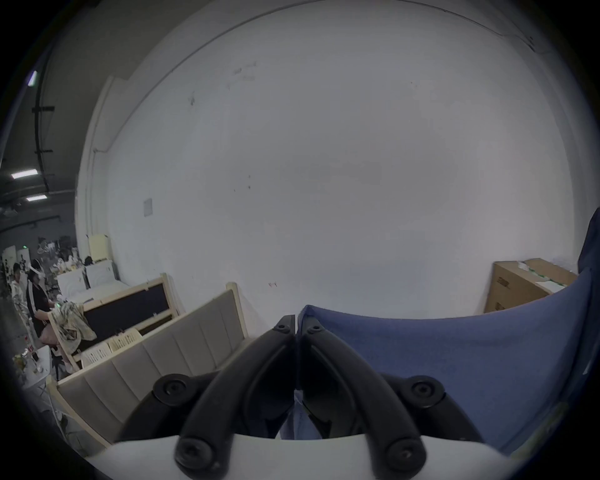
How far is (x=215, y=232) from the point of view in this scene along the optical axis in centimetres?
103.0

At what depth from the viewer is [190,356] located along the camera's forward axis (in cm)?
61.1

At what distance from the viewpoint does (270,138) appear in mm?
826

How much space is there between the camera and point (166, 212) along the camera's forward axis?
1.186 meters

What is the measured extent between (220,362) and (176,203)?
1.137 meters

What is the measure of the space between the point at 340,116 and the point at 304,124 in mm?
181

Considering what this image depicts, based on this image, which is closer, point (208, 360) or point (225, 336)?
point (208, 360)

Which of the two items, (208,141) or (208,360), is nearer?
(208,360)

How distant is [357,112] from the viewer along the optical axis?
669 mm

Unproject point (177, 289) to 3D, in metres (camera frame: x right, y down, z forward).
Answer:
(-1.072, 0.421, 1.273)

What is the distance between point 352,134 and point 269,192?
1.629ft

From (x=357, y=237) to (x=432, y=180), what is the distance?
1.467ft

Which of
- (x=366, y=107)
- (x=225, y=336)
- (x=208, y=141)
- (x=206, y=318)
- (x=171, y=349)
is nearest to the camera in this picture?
(x=171, y=349)

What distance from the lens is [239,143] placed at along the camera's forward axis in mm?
888

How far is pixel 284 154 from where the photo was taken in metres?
0.818

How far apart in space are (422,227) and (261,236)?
79.2 cm

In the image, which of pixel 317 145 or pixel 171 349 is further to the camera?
pixel 317 145

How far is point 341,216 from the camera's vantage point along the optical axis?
2.582ft

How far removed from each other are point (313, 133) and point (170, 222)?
4.087 feet

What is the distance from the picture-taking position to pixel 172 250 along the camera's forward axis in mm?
1214

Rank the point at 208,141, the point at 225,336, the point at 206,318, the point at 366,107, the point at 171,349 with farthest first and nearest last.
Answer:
the point at 208,141 > the point at 225,336 > the point at 206,318 > the point at 366,107 > the point at 171,349

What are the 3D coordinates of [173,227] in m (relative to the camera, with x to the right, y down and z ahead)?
(-1.006, -0.107, 1.174)

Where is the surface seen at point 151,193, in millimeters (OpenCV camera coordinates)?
(-1392, -443, 1244)
